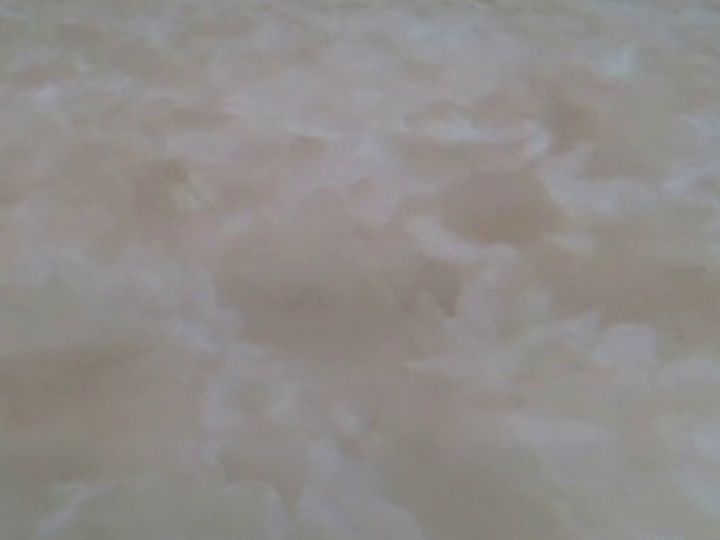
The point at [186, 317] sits 231 millimeters from the camera.
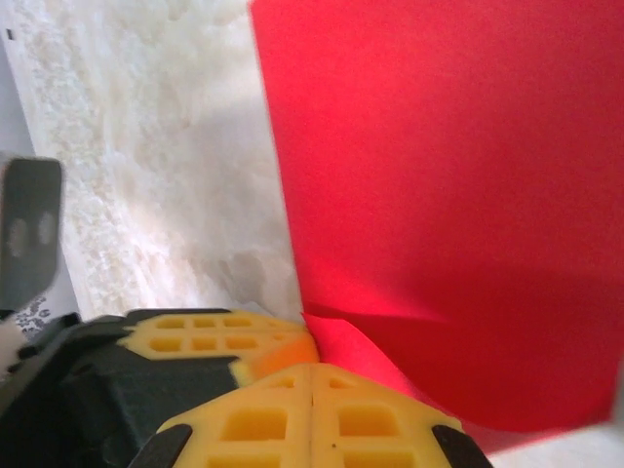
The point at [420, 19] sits 85 millimeters from the camera.
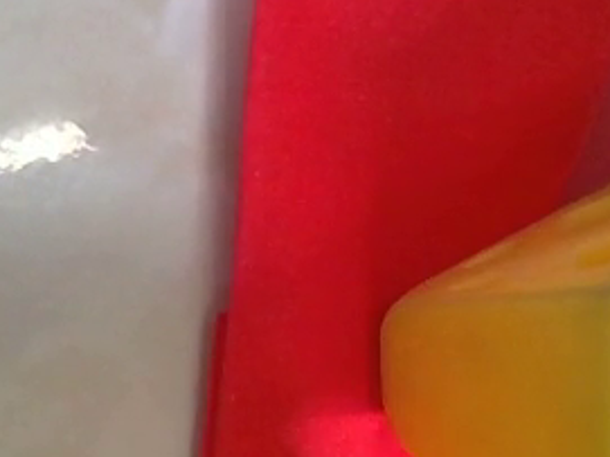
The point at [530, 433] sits 75 millimeters from the camera.
